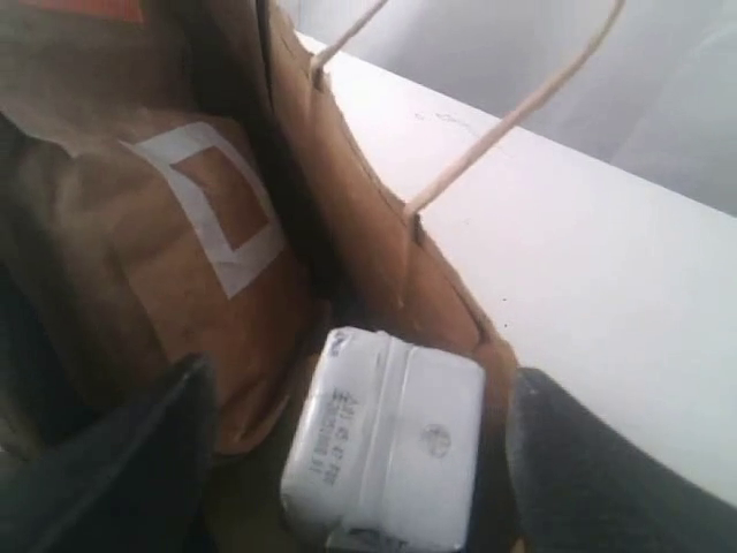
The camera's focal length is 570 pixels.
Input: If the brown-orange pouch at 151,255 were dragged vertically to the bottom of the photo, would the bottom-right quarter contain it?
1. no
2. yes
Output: 1.
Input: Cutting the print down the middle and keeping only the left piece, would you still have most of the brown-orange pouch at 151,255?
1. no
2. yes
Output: 2.
